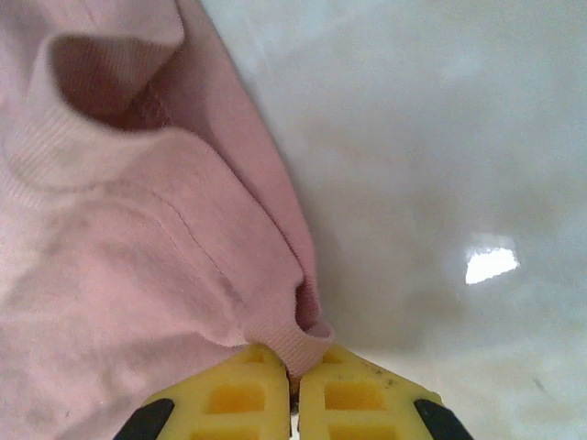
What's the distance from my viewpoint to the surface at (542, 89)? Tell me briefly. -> Around 7.3 centimeters.
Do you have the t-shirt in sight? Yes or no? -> Yes
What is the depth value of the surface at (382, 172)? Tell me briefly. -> 8.4 centimeters.
